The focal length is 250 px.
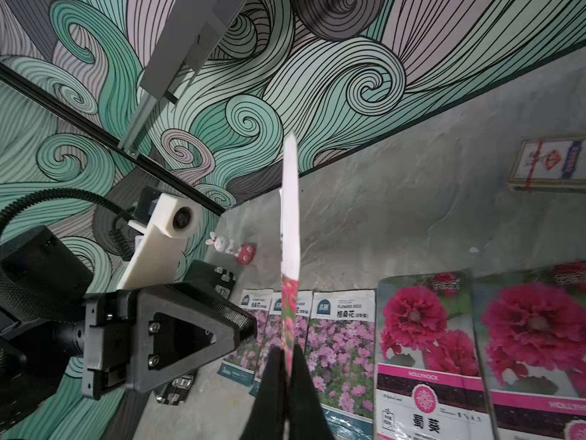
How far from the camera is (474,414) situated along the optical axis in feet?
0.80

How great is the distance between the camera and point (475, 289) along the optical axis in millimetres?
291

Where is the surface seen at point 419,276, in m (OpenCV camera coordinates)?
(0.167, 0.069, 0.338)

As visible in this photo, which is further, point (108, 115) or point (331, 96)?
point (108, 115)

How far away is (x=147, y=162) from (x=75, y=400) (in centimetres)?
66.6

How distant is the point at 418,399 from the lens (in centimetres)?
27.7

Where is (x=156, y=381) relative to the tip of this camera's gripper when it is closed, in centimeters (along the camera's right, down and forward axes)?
(-9.6, 6.0, 8.1)

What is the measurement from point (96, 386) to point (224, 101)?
1.795ft

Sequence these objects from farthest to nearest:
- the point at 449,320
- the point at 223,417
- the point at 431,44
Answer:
the point at 223,417 > the point at 431,44 > the point at 449,320

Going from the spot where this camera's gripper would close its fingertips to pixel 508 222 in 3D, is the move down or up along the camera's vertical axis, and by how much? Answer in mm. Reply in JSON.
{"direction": "up", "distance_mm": 47}

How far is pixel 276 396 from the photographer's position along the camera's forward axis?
0.07m

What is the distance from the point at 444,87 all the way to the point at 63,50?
820 mm

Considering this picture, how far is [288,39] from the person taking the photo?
441mm

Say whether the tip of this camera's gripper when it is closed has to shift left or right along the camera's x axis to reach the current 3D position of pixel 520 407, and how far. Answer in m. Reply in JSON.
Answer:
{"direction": "right", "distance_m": 0.203}

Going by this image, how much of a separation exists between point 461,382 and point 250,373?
32.9 centimetres

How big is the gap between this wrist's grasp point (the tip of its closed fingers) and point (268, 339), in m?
0.40

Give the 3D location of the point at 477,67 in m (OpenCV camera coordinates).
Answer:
(0.301, -0.235, 0.420)

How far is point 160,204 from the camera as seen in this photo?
20.5cm

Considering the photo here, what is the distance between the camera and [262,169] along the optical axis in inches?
28.58

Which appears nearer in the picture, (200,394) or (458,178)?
(458,178)

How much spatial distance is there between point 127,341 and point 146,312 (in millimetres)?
25

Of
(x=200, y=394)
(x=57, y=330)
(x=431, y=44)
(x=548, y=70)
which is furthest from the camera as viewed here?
(x=200, y=394)

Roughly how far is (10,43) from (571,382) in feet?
3.63

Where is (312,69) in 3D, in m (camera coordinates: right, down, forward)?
(0.036, -0.271, 0.475)

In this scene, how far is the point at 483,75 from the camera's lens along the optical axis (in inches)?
16.72

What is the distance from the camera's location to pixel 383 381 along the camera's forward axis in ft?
1.01
